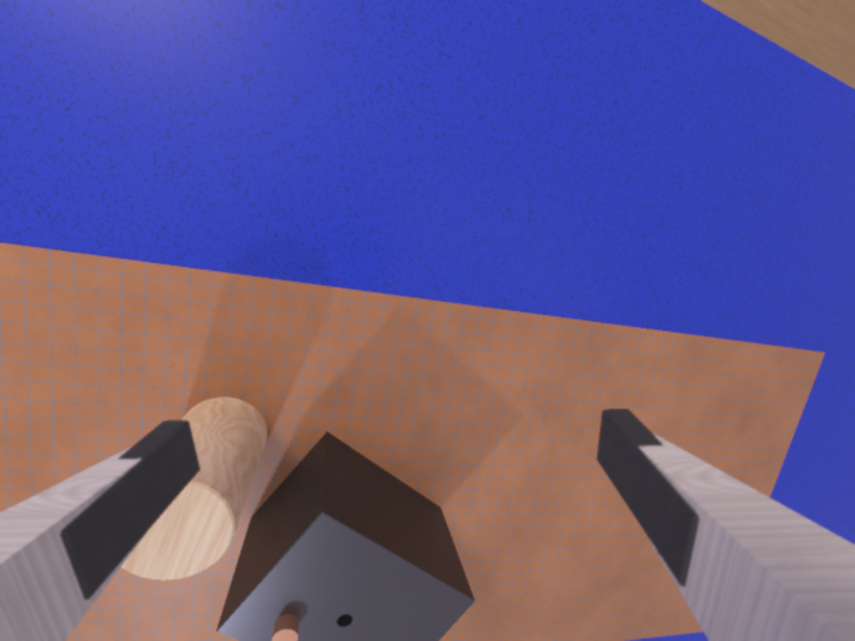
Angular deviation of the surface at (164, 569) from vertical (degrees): 90
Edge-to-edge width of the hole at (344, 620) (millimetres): 8
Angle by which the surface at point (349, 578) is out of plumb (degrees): 90
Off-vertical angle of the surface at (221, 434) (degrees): 0
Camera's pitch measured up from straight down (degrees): 18
